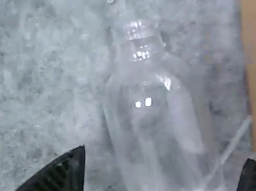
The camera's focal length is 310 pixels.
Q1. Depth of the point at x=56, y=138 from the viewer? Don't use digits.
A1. one hundred forty-nine millimetres

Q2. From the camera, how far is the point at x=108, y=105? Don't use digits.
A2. one hundred fifty millimetres

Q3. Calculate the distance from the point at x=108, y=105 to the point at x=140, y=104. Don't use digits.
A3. sixteen millimetres

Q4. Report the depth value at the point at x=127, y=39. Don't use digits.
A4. one hundred forty-five millimetres

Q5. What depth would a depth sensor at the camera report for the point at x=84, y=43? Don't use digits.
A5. one hundred forty-one millimetres

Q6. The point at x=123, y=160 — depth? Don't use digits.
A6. one hundred fifty-nine millimetres

